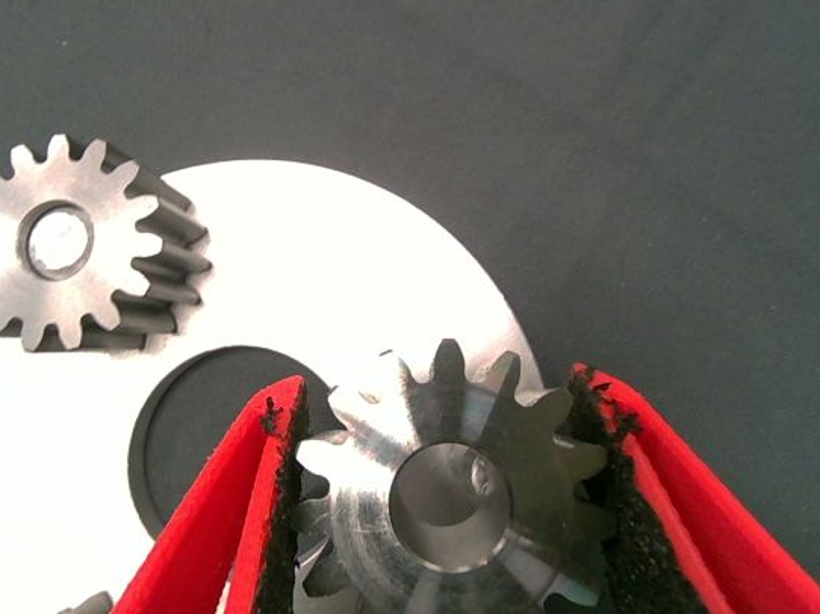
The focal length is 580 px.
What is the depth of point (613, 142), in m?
0.149
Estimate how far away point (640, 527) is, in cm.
7.1
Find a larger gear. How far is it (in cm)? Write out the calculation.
Pixel: (433, 486)
Endpoints: (326, 478), (590, 475)
Size in the image = √((590 − 326)² + (478 − 475)²) = 264 px
True size ≈ 3.6 cm
Distance = focal length × true size ÷ size in the image = 580 × 3.6 ÷ 264 = 7.9 cm
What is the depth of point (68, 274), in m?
0.113
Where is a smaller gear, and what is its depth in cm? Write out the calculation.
Pixel: (80, 251)
Endpoints: (73, 140), (83, 346)
Size in the image = √((83 − 73)² + (346 − 140)²) = 206 px
True size ≈ 4.2 cm
Distance = focal length × true size ÷ size in the image = 580 × 4.2 ÷ 206 = 11.8 cm
